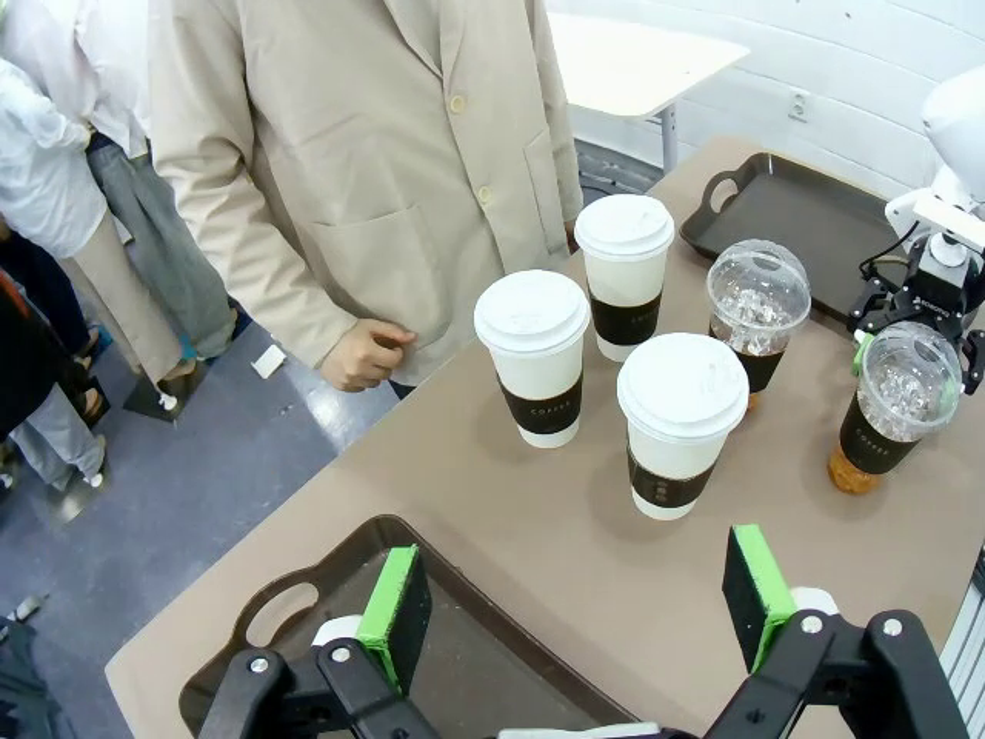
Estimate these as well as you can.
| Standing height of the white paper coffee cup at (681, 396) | 17.0 cm |
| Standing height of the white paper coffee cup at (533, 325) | 16.8 cm |
